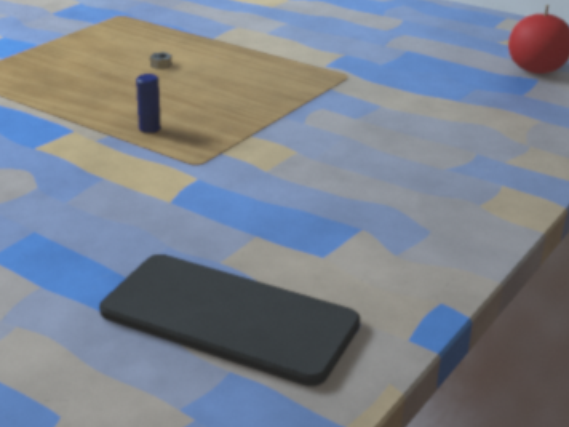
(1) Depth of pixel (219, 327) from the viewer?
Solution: approximately 53.7 cm
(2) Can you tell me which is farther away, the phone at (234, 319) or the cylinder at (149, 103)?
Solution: the cylinder
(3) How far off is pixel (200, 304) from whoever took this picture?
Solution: approximately 55.5 cm
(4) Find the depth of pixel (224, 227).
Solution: approximately 64.8 cm
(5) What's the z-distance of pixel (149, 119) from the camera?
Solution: approximately 76.3 cm
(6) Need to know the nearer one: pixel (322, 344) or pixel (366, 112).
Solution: pixel (322, 344)
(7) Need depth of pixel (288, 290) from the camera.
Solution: approximately 57.1 cm
